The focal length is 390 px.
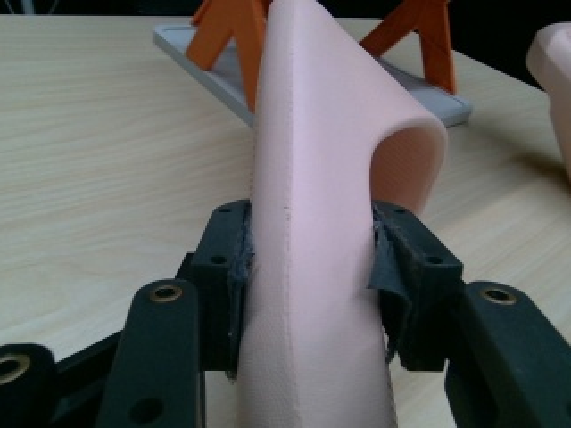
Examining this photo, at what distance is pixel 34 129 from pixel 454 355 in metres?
0.273

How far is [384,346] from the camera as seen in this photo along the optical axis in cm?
8.0

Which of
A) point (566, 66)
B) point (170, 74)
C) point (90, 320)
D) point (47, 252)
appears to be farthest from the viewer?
point (170, 74)

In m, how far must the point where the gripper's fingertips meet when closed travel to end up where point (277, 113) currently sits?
0.039

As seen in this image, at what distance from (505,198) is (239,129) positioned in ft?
0.691

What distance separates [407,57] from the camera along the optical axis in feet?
1.778

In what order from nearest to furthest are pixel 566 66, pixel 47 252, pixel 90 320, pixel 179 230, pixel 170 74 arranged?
pixel 90 320 < pixel 47 252 < pixel 179 230 < pixel 566 66 < pixel 170 74

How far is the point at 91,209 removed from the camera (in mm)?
204

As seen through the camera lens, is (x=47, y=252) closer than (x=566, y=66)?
Yes

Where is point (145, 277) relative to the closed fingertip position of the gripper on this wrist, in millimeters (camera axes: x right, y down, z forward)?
(-72, 22, 65)

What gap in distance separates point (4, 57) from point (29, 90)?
6.3 cm

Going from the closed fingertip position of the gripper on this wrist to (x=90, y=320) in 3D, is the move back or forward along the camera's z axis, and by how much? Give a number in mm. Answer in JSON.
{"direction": "forward", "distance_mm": 43}

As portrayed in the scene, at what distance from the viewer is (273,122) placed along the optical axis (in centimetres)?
11.5

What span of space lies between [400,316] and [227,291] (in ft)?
0.119

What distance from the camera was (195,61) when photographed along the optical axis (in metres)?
0.341

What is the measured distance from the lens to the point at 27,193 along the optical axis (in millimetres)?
203

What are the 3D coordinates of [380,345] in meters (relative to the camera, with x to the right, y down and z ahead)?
(0.019, 0.027, 0.079)

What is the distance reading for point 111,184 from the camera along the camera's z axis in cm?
22.1

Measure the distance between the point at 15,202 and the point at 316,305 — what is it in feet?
0.621

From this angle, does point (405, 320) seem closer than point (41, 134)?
Yes

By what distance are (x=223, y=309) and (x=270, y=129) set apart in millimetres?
57

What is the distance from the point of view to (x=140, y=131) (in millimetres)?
269

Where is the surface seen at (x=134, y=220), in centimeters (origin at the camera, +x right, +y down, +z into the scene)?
(-8.0, 0.3, 20.4)

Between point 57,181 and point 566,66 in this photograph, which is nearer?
point 57,181

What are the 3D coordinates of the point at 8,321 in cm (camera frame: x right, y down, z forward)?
(-10.9, 4.3, 14.9)

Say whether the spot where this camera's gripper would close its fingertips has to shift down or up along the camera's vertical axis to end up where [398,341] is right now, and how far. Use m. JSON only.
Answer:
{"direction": "down", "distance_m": 0.019}

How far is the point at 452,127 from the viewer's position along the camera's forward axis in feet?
1.262
